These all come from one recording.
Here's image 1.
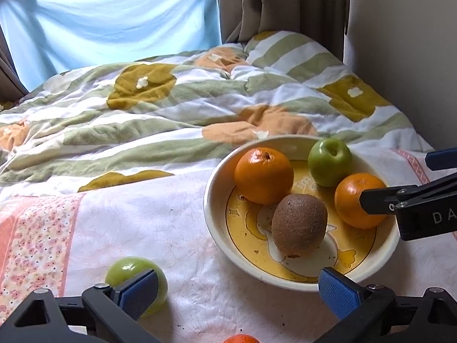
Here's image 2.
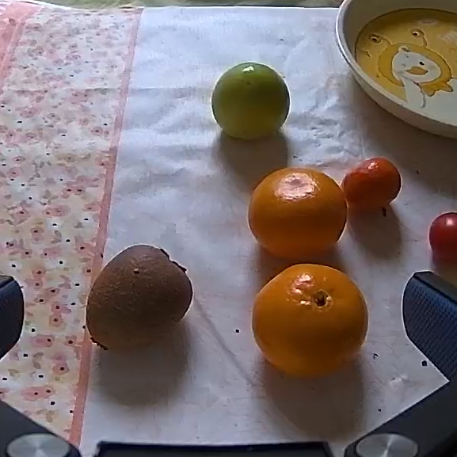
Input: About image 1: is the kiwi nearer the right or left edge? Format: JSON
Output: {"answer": "right"}
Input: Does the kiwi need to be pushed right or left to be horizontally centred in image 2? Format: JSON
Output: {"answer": "right"}
